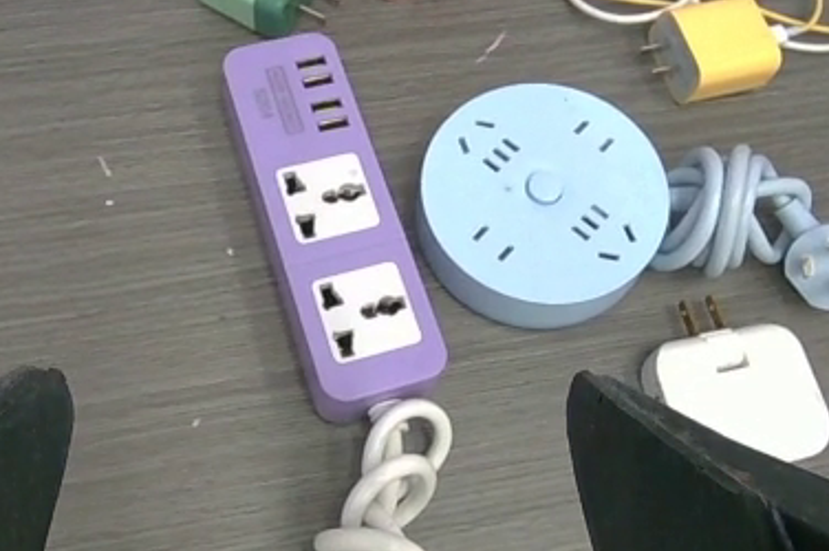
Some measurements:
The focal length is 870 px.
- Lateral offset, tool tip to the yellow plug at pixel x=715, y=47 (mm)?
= right: 174
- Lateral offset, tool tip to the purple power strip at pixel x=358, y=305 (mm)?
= right: 12
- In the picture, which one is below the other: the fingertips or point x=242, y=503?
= Point x=242, y=503
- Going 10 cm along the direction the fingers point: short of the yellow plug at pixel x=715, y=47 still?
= Yes
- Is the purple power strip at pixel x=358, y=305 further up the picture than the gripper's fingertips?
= Yes
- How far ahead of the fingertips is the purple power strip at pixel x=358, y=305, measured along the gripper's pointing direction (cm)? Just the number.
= 11.8
